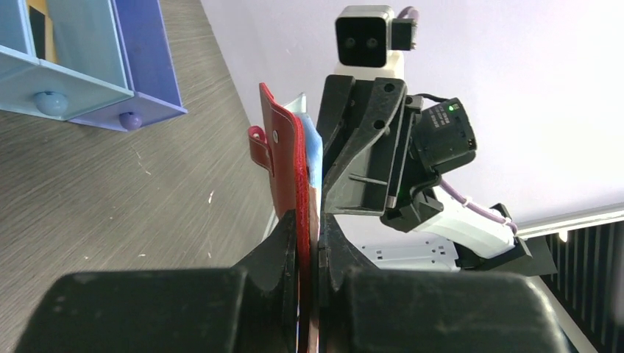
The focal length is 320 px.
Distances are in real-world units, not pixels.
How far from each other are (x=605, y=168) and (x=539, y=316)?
992 mm

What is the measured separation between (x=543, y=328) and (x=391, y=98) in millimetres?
212

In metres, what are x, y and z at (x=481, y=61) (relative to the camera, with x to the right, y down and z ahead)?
(0.357, -0.244, 0.664)

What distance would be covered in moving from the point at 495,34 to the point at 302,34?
1.289 ft

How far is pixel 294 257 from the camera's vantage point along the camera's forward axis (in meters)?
0.095

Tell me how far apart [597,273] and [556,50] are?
3752 millimetres

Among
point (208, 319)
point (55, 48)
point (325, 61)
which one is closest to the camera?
point (208, 319)

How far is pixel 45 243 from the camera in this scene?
239 millimetres

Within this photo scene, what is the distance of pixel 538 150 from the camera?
2.438ft

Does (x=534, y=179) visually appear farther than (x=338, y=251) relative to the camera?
Yes

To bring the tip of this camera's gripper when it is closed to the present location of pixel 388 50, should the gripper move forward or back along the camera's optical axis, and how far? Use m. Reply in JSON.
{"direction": "forward", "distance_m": 0.097}

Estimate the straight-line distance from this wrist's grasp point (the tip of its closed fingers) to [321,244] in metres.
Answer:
0.050

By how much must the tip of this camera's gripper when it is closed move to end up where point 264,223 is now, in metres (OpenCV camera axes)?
(-0.094, 0.077, 0.504)

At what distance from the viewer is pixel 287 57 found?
676mm

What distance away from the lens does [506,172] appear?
771 mm

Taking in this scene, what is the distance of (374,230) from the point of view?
2.833 ft

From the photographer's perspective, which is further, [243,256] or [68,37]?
[243,256]

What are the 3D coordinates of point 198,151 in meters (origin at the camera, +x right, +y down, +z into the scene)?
(-0.172, -0.039, 0.480)

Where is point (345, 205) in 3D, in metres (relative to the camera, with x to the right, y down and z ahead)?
(0.022, 0.019, 0.211)

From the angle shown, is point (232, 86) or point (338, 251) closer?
point (338, 251)

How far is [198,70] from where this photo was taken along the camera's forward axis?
0.542m

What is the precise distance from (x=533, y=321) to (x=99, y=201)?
342mm

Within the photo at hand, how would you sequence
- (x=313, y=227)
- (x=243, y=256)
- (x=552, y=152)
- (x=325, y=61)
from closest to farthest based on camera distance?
(x=313, y=227)
(x=243, y=256)
(x=325, y=61)
(x=552, y=152)

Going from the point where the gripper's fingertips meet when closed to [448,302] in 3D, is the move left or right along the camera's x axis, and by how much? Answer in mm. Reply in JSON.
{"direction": "right", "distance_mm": 17}

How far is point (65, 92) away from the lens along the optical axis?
0.757ft

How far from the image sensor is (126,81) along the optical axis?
10.34 inches

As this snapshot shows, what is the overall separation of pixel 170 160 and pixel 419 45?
53.9cm
